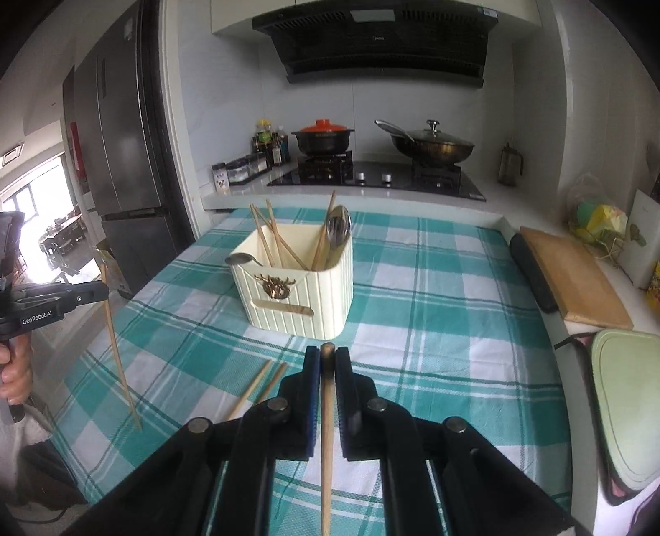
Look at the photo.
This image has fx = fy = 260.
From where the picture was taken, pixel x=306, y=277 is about 311 mm away.
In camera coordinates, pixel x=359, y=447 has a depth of 64 mm.
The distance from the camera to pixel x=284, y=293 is 334 mm.
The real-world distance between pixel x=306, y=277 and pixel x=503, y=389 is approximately 314 mm.
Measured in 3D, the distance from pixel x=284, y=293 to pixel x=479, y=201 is 683 mm.
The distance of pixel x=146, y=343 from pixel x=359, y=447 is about 474 mm.
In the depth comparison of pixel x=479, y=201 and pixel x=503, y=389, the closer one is pixel x=503, y=389.
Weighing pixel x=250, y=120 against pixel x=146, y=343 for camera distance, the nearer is pixel x=146, y=343.
